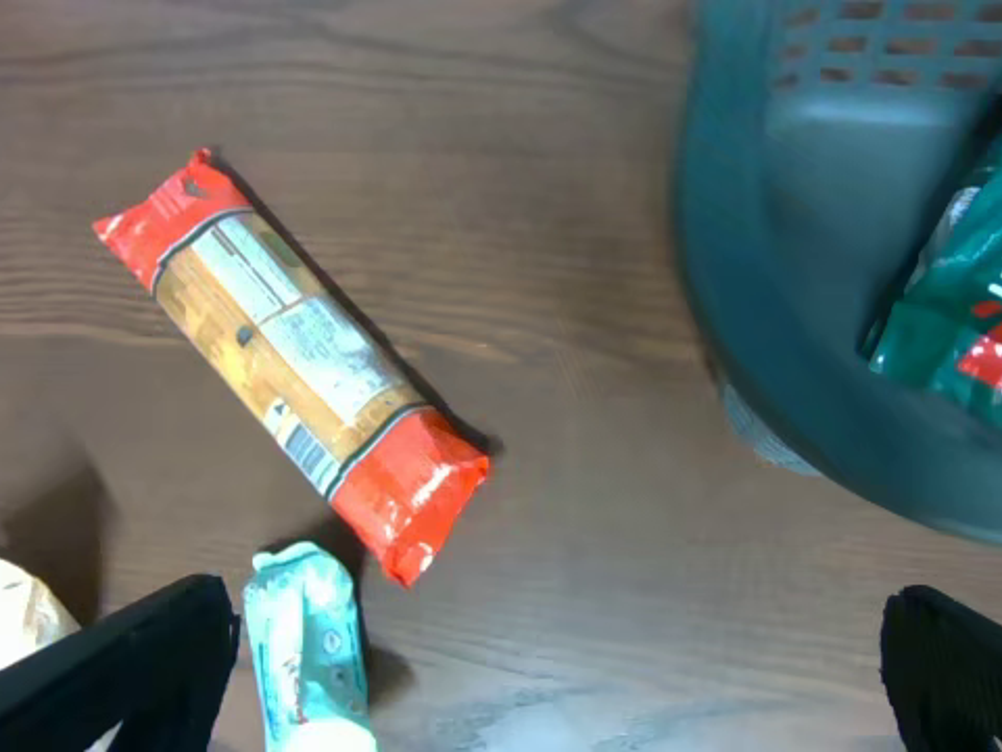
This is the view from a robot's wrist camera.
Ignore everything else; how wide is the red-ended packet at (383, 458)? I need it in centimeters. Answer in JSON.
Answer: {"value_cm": 8}
